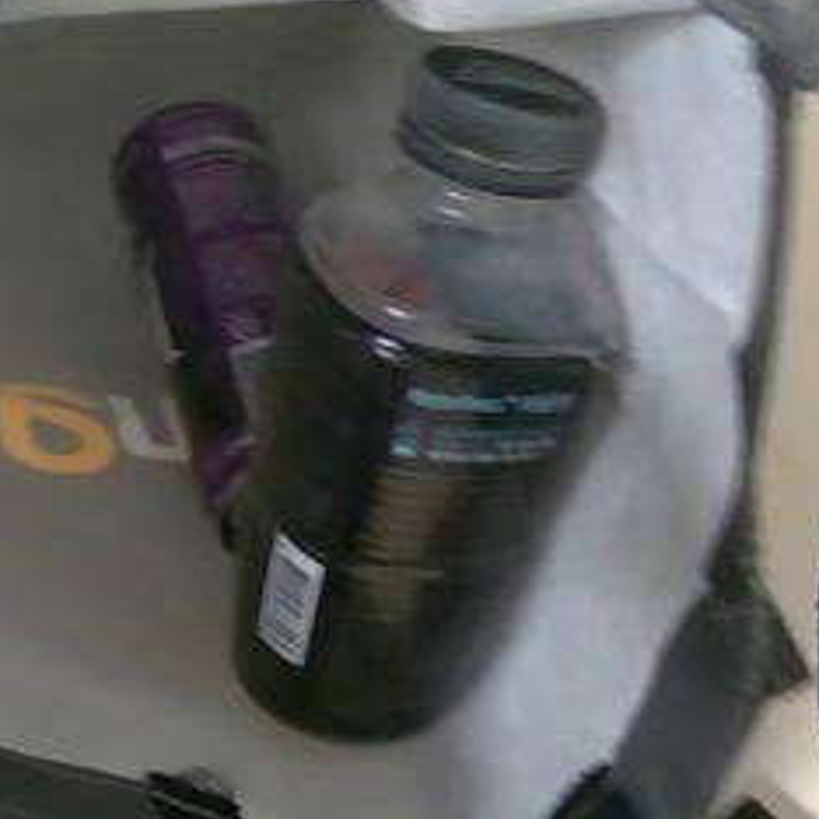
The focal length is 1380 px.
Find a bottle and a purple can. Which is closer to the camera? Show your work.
Bottle: at (449, 316), depth ≈ 28.7 cm
Purple can: at (201, 176), depth ≈ 43.5 cm
Depths: 28.7 < 43.5
Closer: bottle
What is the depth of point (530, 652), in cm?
34.5
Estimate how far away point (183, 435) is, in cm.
41.2
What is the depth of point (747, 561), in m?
0.261
